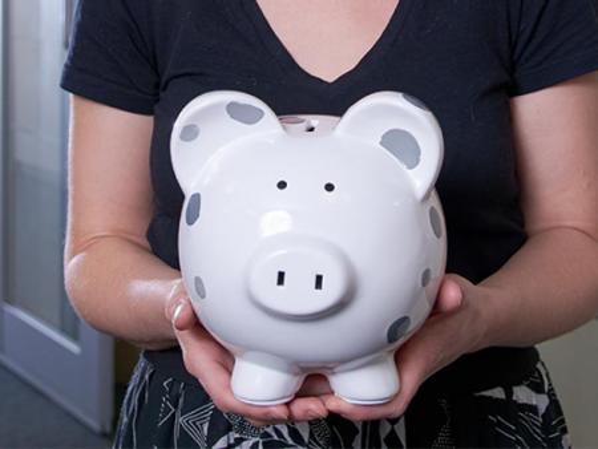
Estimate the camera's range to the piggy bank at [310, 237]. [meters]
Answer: It's about 0.959m away.
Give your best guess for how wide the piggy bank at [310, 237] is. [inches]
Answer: It measures about 7.1in.
